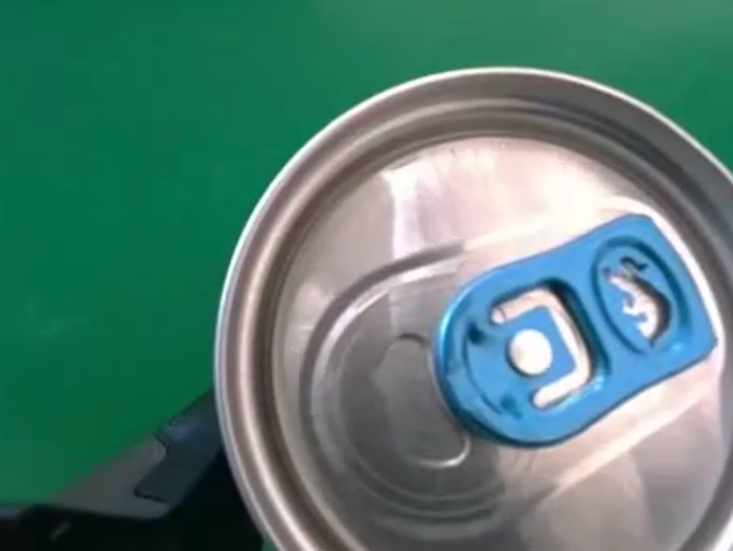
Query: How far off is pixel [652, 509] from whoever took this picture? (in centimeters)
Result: About 6.4 centimeters from the camera.
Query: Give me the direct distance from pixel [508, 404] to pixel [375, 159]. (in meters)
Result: Straight line: 0.033 meters.
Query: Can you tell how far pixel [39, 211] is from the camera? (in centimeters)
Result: 21.8 centimeters or so.
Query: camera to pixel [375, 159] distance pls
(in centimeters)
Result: That's 7.3 centimeters.
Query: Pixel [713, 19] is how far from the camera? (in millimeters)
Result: It's 285 millimeters away.
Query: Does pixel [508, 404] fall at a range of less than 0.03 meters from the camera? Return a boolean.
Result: false
